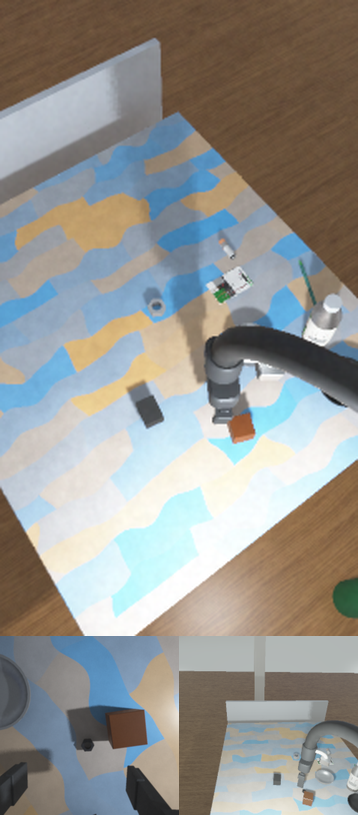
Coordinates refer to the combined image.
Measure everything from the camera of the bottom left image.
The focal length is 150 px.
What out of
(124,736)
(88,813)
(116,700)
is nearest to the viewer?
(124,736)

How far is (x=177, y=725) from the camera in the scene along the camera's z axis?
0.203 metres

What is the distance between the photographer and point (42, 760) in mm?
212

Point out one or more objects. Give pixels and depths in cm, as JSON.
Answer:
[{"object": "cube", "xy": [126, 728], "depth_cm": 16.4}, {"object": "nut", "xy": [87, 748], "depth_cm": 20.3}]

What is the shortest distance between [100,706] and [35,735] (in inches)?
3.98

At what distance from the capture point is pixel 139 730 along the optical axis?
0.538ft

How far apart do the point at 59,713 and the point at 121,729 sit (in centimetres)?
8.9

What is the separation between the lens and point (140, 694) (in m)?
0.197

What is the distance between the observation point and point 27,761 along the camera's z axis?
0.696 feet

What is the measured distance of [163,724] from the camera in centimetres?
20.3

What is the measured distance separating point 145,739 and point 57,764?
127mm

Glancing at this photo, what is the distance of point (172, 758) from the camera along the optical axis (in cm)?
21.0

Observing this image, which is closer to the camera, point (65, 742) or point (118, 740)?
point (118, 740)

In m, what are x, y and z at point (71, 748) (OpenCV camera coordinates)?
(-0.026, 0.032, 0.209)

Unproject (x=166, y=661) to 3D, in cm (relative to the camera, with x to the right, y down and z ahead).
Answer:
(10.0, -8.3, 19.1)

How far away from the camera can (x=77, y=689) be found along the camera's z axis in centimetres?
19.7

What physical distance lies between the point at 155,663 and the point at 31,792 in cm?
25.4

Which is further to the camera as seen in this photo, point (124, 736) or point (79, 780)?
point (79, 780)
